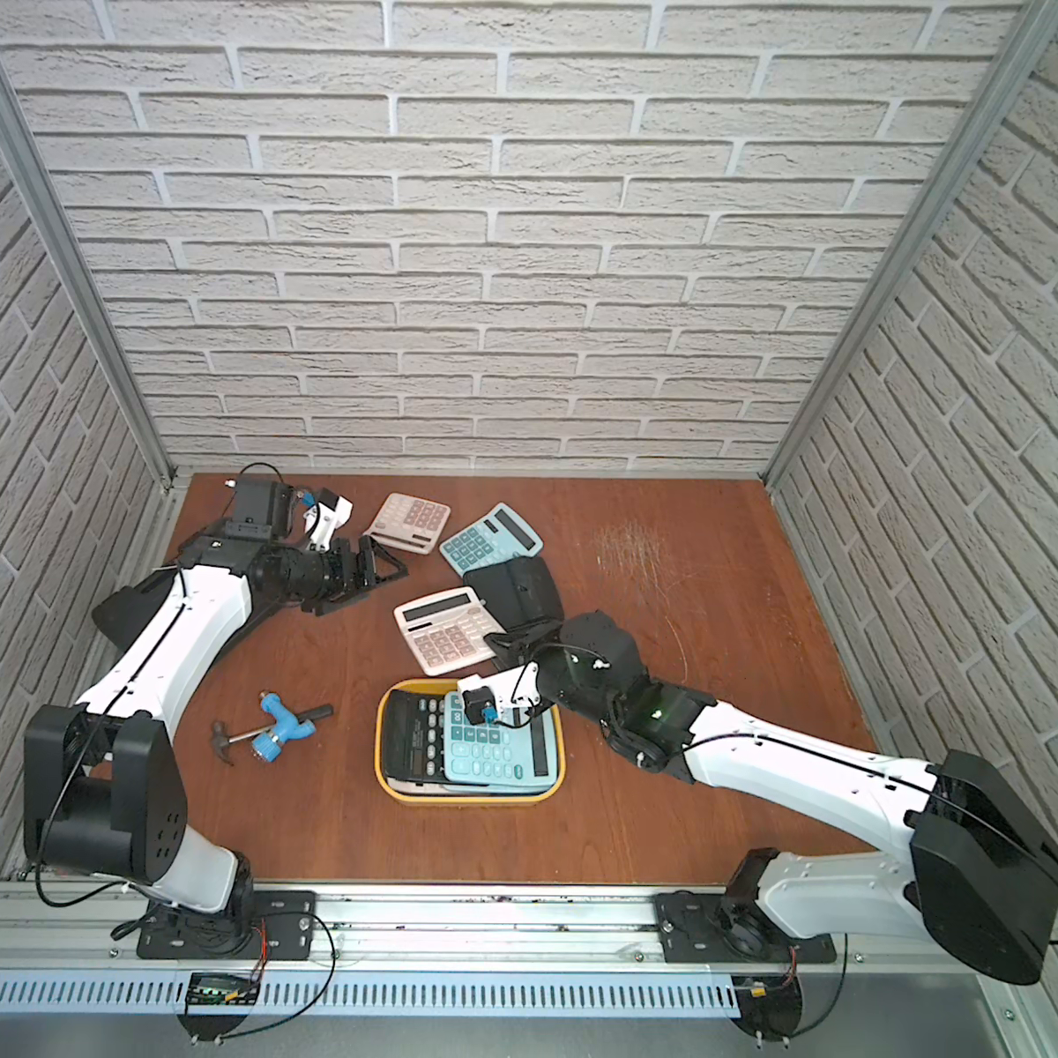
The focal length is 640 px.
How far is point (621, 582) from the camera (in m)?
1.079
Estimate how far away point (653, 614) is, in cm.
104.1
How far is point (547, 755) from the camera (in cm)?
83.0
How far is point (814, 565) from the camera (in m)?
1.151
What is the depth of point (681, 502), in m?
1.222
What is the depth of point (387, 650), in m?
0.994
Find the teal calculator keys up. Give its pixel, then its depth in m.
(501, 535), 1.104 m
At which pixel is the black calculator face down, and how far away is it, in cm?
(526, 591), 101.4 cm
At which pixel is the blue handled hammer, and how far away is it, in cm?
(268, 743), 86.2 cm
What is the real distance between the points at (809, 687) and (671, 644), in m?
0.203
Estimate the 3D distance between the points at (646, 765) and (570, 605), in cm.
46.1
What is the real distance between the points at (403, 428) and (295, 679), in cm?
49.8
